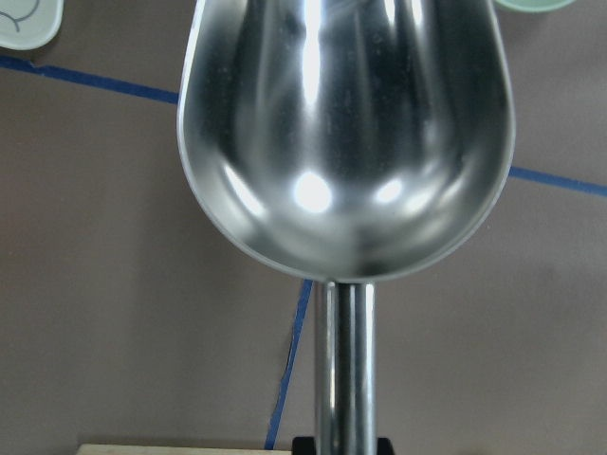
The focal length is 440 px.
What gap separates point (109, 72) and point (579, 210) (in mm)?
455

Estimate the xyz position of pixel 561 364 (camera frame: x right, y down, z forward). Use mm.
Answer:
(282, 152, 479)

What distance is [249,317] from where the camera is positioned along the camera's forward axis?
0.429m

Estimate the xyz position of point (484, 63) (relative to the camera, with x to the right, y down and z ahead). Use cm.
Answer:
(6.0, -5.4, 14.7)

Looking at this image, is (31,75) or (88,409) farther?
(88,409)

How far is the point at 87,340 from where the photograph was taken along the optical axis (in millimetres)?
417

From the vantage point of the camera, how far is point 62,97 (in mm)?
364

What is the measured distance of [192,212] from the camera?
398 millimetres

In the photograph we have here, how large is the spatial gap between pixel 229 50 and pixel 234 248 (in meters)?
0.282

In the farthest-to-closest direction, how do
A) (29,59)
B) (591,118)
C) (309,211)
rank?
(591,118)
(29,59)
(309,211)

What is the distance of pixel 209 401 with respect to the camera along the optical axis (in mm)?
446

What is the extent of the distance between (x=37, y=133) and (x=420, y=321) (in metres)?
0.394

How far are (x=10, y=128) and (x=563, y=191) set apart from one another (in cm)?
50.6

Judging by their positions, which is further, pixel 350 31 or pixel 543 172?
pixel 543 172

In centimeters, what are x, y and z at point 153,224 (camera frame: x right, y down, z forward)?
(-13.7, -0.2, 39.7)

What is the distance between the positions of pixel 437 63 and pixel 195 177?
0.089 metres

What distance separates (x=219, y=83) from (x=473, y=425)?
48.6 cm

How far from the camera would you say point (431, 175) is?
14.5 centimetres

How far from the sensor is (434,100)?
0.147 meters

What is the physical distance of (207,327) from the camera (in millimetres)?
427

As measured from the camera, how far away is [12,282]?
0.396m

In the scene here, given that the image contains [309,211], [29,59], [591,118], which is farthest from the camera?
[591,118]

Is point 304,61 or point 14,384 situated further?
point 14,384
